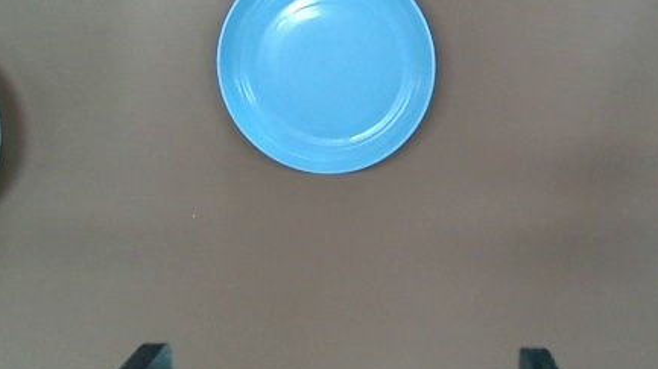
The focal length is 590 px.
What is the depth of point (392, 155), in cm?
57.6
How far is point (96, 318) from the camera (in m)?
0.612
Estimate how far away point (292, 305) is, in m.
0.608
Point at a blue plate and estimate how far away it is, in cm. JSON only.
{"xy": [325, 66], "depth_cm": 55.5}
